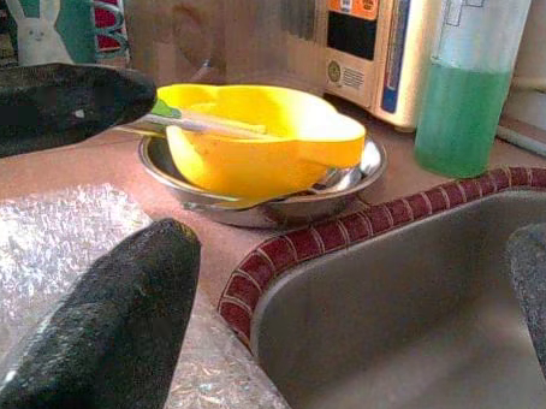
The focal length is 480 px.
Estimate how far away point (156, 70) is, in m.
0.46
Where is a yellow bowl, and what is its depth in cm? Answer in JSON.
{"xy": [319, 140], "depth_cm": 26.8}
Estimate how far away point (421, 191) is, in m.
0.35
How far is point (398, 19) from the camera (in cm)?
37.9
